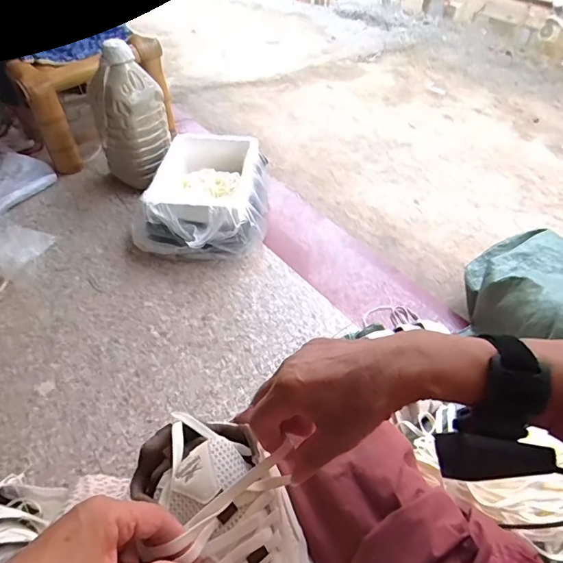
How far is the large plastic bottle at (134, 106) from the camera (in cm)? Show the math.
Endpoints: (109, 39), (145, 189)
True span ≈ 45.9 cm
Span in the image = √((145 - 109)² + (189 - 39)²) = 154 px
Focal length ≈ 430 px
Distance = focal length × true span / span in the image = 430 × 45.9 / 154 = 128.2 cm
